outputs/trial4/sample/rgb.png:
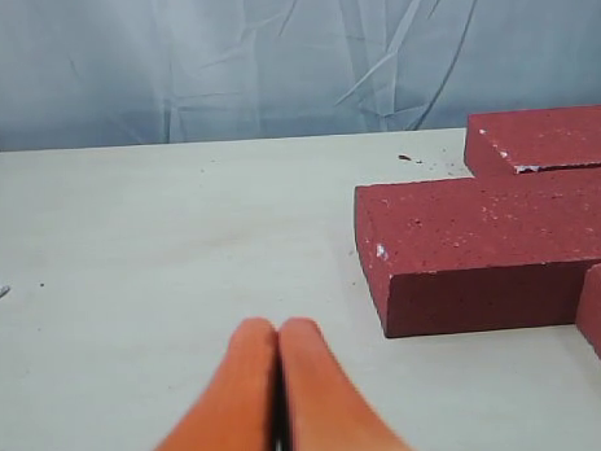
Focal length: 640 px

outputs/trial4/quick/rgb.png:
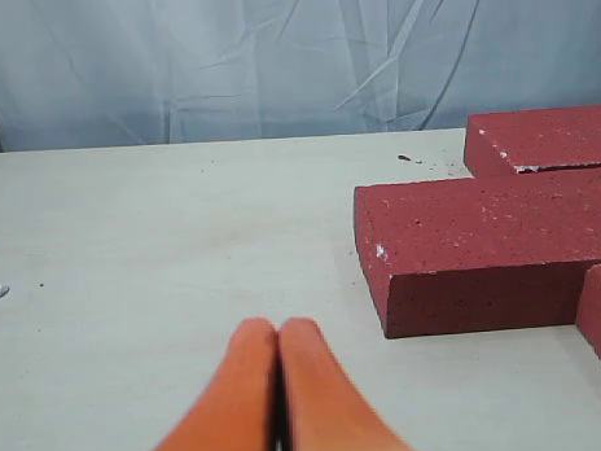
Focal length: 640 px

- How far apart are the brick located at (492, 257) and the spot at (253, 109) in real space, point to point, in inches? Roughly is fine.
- 16 inches.
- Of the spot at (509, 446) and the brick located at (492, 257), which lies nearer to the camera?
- The spot at (509, 446).
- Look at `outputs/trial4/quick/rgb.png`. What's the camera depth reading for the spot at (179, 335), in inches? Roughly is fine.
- 16 inches.
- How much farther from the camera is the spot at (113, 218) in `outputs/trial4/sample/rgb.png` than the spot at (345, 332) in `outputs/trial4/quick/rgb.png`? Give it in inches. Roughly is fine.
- 5 inches.
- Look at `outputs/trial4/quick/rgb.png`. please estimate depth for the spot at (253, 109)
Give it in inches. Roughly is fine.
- 29 inches.
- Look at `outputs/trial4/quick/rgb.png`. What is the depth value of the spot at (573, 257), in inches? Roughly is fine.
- 16 inches.
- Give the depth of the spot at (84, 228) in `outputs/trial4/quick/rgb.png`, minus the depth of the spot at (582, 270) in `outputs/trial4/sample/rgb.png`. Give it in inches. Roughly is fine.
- 5 inches.
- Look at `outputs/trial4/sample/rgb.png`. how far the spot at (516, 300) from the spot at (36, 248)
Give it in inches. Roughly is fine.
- 14 inches.
